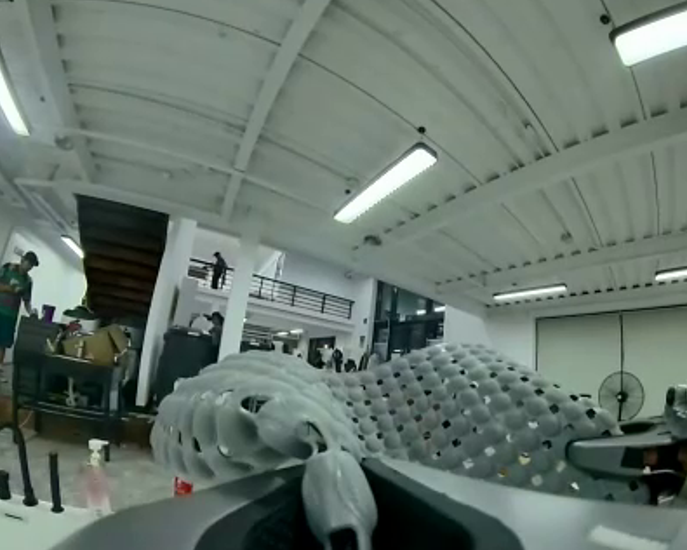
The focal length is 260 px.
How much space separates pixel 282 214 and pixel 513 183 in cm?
257.5

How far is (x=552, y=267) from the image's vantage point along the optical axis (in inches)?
127.85

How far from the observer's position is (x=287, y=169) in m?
2.532

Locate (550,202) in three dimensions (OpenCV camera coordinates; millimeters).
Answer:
(2040, -812, 2248)

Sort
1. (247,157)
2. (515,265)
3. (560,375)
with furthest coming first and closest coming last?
1. (560,375)
2. (515,265)
3. (247,157)

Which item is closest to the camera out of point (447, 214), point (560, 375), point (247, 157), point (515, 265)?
point (247, 157)

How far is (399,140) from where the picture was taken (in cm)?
203.7

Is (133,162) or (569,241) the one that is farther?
(569,241)

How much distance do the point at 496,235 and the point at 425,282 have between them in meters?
1.884

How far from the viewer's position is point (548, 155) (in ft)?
5.825

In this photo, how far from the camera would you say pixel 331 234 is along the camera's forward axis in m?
3.731

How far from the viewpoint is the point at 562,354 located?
433.5 cm

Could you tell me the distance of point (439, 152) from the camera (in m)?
2.074

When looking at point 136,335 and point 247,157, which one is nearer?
point 247,157

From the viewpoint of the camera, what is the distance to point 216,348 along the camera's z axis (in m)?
2.863

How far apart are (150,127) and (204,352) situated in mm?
2382

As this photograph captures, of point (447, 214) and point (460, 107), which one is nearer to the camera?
point (460, 107)

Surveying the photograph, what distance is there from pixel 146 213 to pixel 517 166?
161.79 inches

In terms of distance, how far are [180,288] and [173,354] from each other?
1.707 m

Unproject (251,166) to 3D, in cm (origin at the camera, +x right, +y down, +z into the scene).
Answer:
(-89.2, -108.9, 251.1)

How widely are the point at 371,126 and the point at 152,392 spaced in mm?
3494

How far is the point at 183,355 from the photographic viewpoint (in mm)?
2658

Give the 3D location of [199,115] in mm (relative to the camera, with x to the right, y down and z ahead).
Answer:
(-1149, -1337, 1907)
